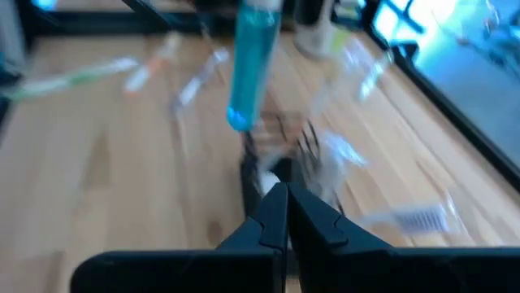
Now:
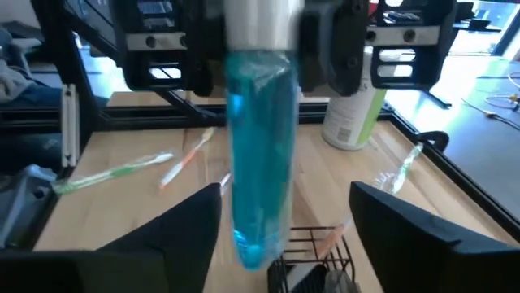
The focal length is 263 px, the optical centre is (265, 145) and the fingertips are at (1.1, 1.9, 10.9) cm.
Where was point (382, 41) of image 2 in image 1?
out of view
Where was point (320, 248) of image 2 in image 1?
[288, 133]
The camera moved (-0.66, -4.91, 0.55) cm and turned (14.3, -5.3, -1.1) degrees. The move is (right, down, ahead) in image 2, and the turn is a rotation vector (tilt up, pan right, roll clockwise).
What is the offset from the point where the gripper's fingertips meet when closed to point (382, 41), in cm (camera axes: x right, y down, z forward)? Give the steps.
In image 1: out of view, so can't triangulate
Depth ≈ 14.1 cm
Right of the camera = (x - centre x) · depth / focal length = (382 - 265) · 14.1 / 263 = 6.3 cm
Down from the camera = (y - centre y) · depth / focal length = (41 - 145) · 14.1 / 263 = -5.6 cm
From the fingertips = (right, down, depth) - fingertips = (6.3, -5.6, 14.1) - (1.1, 1.9, 10.9) = (5.2, -7.5, 3.2) cm
Between the fingers? no
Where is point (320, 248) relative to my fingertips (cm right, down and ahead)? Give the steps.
In image 1: (288, 133)
Lens distortion: small
With the camera's turn undone = (288, 133) rotated by (-14.3, 5.3, 1.1) degrees = (313, 200)
Shift in y = 200 - 248 = -48 px
Pixels from centre = 200 - 145 = 55 px
Depth = (focal length · move down - pixels from centre · move ahead) / shift = (263 · (-4.91) - 55 · 0.55) / (-48) = (-1291.33 - 30.25) / (-48) = -1321.58 / (-48) = 27.5 cm
Right of the camera = (x - centre x) · depth / focal length = (320 - 265) · 27.5 / 263 = 5.8 cm
Down from the camera = (y - centre y) · depth / focal length = (248 - 145) · 27.5 / 263 = 10.8 cm
From the fingertips = (right, down, depth) - fingertips = (5.8, 10.8, 27.5) - (1.1, 1.9, 10.9) = (4.7, 8.9, 16.6) cm
Between the fingers? no
